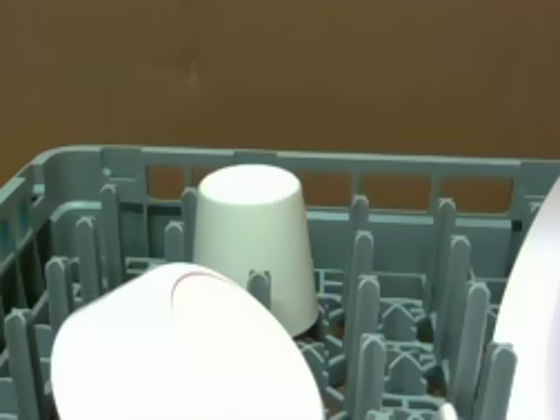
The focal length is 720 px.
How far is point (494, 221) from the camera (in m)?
0.485
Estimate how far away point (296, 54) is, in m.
0.571
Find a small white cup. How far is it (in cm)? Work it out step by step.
Location: (250, 238)
Endpoints: (194, 259), (308, 244)
Size in pixels = sqrt((308 - 194)^2 + (259 - 244)^2) = 115 px
Physical size: about 6.5 cm
Depth = focal length * physical size / size in pixels = 720 * 6.5 / 115 = 40.7 cm
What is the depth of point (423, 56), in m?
0.552
